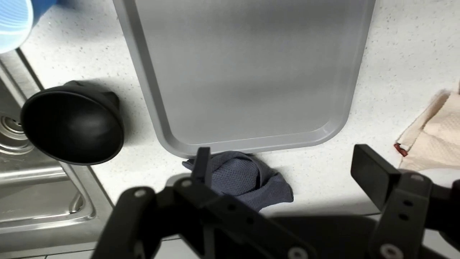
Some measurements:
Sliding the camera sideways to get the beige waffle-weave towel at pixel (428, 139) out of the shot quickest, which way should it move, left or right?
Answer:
Left.
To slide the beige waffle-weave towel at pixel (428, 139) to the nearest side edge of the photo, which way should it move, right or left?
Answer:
Right.
